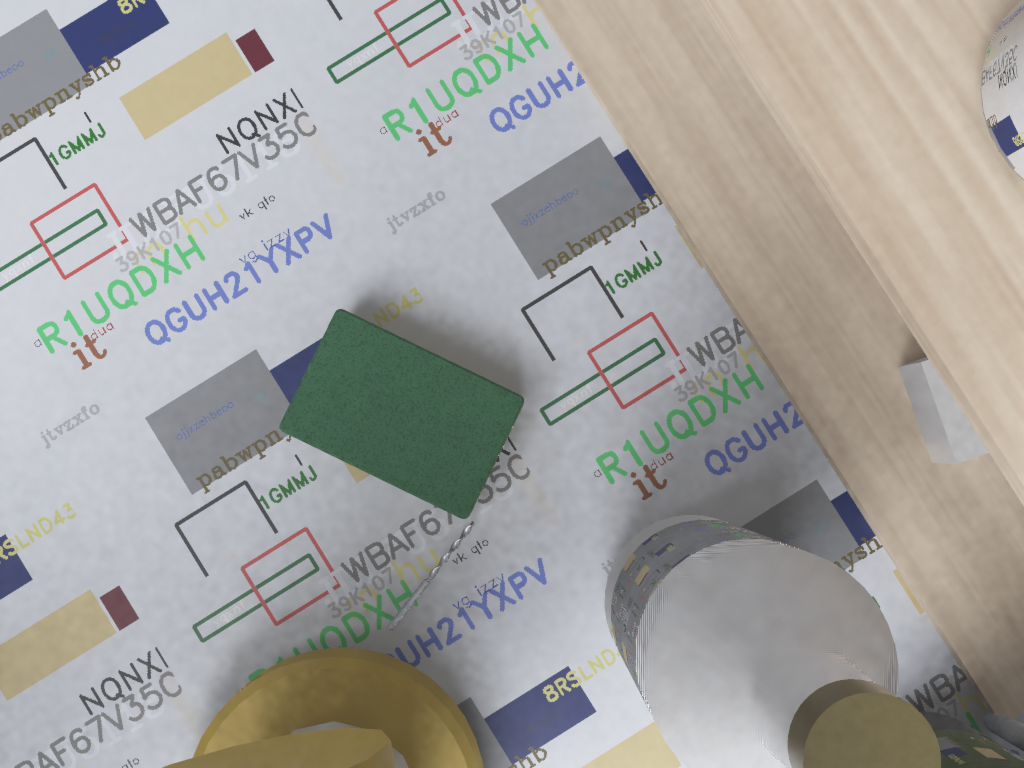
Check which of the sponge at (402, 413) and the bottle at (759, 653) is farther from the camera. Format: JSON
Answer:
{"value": "sponge"}
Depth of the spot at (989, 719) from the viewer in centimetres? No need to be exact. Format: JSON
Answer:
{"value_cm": 59}
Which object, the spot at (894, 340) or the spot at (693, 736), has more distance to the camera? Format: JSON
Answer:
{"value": "spot at (894, 340)"}
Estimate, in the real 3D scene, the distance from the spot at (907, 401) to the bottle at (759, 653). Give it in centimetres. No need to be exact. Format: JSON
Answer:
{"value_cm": 26}
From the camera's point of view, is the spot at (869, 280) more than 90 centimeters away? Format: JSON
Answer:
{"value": false}
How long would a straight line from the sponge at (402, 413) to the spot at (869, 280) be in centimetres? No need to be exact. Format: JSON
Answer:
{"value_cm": 21}
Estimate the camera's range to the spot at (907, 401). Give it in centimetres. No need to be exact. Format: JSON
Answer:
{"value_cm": 59}
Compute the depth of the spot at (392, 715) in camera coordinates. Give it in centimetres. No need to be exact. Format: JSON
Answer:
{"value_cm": 56}
